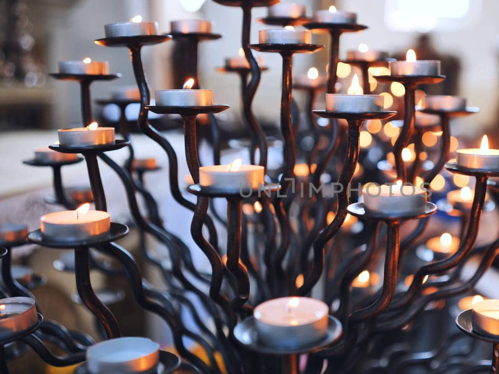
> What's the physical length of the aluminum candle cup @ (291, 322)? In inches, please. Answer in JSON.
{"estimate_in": 1.5}
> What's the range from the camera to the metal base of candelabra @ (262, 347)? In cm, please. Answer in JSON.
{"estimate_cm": 39.2}
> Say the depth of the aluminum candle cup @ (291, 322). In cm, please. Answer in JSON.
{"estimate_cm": 39.5}
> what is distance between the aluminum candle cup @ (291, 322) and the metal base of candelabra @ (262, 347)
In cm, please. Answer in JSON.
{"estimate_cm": 2.0}
